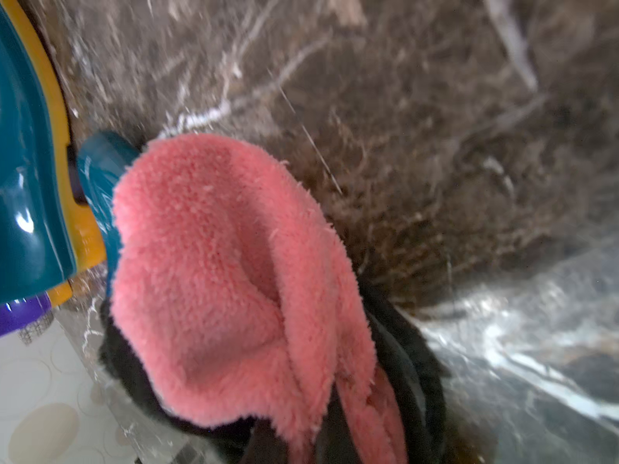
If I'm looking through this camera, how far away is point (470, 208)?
around 8.8 cm
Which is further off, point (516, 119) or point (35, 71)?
point (35, 71)
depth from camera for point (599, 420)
around 9.0 cm
